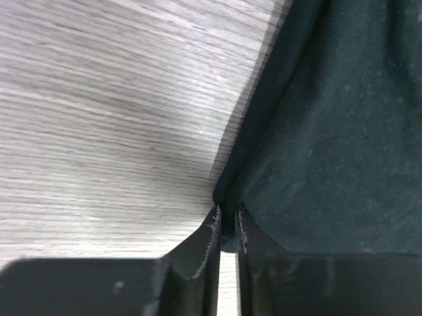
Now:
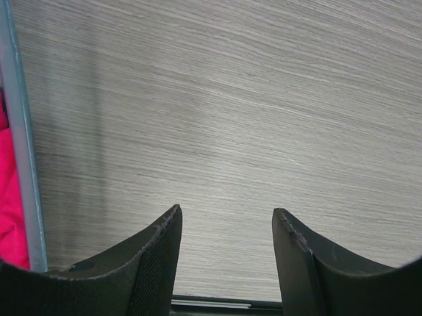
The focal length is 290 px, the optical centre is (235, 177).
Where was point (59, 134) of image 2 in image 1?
out of view
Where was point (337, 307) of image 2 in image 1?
on the gripper
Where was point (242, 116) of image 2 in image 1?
out of view
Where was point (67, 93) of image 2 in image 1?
out of view
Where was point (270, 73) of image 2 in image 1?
out of view
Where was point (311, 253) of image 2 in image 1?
on the gripper
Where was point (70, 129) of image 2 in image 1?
out of view
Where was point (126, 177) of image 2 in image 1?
out of view
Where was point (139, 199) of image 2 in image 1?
out of view
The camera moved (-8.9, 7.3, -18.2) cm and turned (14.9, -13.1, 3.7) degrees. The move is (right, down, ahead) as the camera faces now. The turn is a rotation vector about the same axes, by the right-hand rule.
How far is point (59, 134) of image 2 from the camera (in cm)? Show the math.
In image 1: out of view, so can't triangulate
Estimated depth ≈ 25.4 cm
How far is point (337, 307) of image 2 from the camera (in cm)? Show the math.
In image 1: it moves with the camera, so can't triangulate
Estimated depth ≈ 6.1 cm
